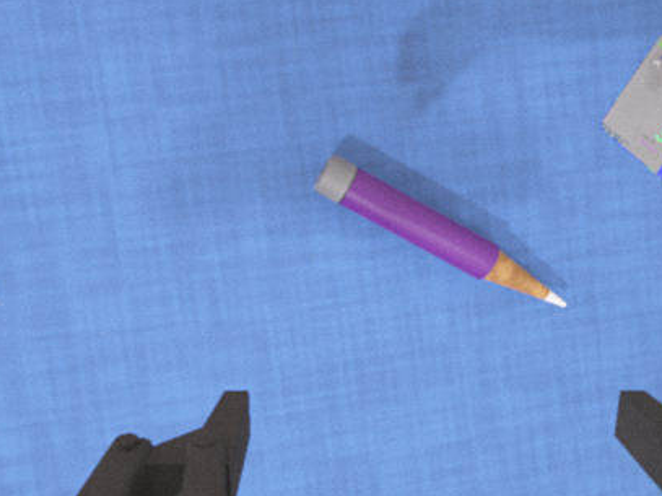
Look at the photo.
the marker located at (425,226) further than 5.2 inches from cam
Write 1 for yes and 0 for no. -> 1
Let me know the depth of the spot at (7,353). No need to be exact. -> 10 inches.
How far back from the lens is the spot at (20,303)? No need to be exact. -> 10 inches.
In the actual world, the marker located at (425,226) is how far from the spot at (591,319)? No need to be exact. -> 4 inches.
